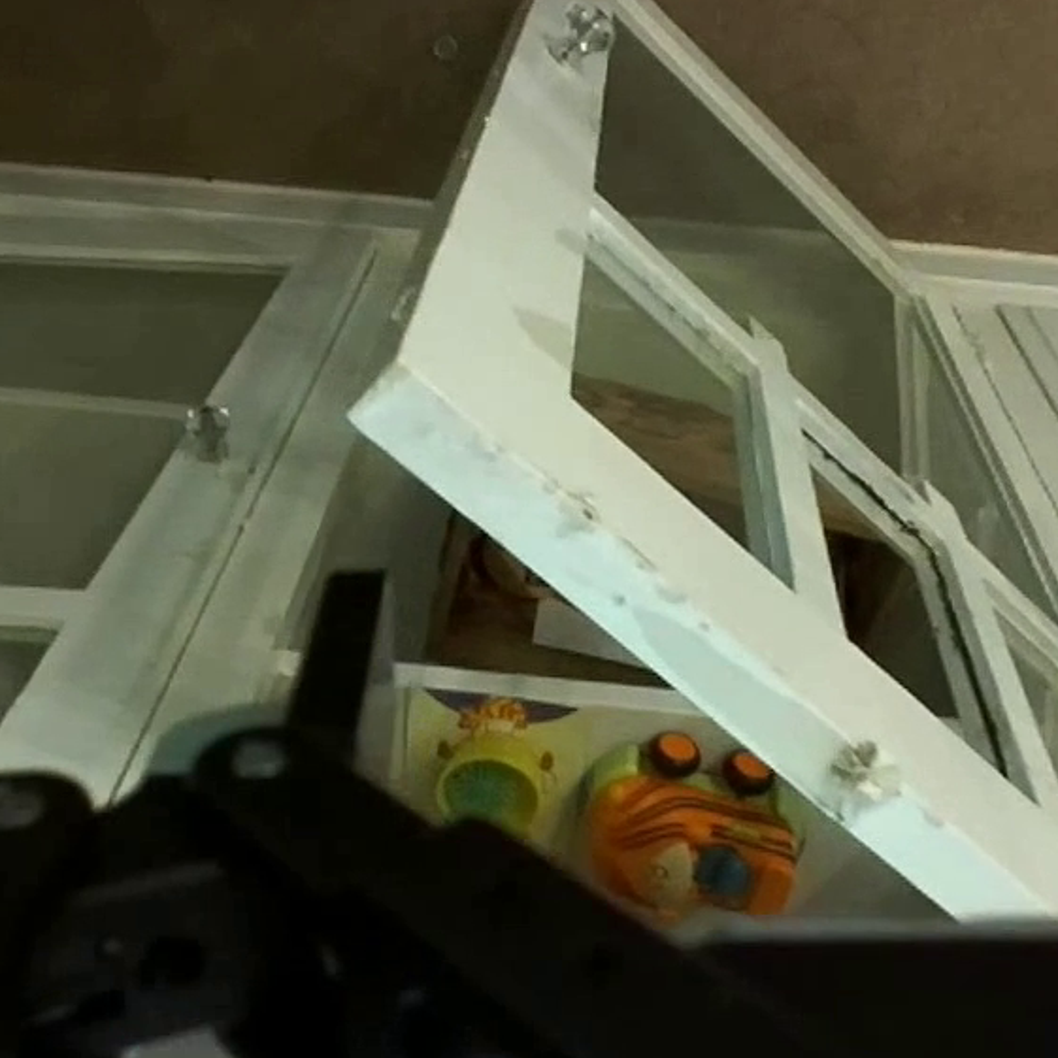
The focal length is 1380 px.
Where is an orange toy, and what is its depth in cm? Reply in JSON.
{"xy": [691, 834], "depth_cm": 73.3}
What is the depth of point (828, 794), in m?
0.423
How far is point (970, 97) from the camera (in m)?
1.261
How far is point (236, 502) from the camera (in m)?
0.840
